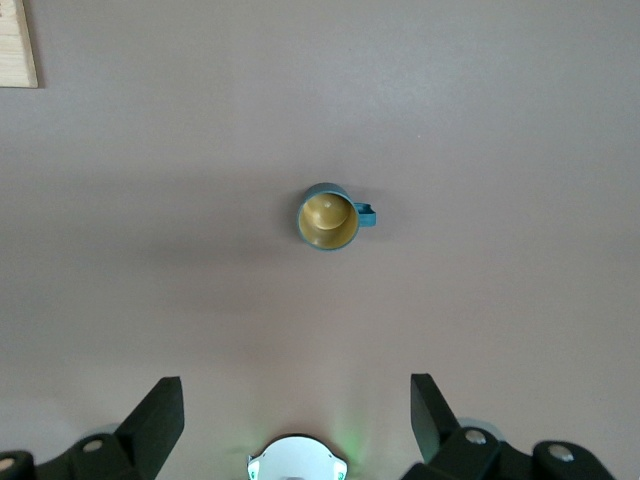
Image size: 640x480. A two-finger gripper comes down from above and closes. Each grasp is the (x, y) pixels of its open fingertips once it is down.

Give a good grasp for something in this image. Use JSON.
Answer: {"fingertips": [[324, 255], [357, 203]]}

